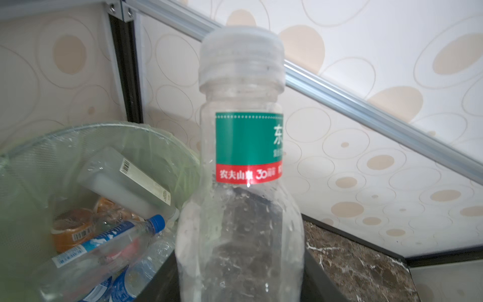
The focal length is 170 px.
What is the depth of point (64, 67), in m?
0.274
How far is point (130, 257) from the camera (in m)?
0.275
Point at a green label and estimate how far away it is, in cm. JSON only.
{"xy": [249, 132], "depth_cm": 6.6}
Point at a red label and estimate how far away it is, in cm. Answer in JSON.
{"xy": [232, 174], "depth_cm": 6.8}
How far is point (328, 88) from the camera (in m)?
0.326
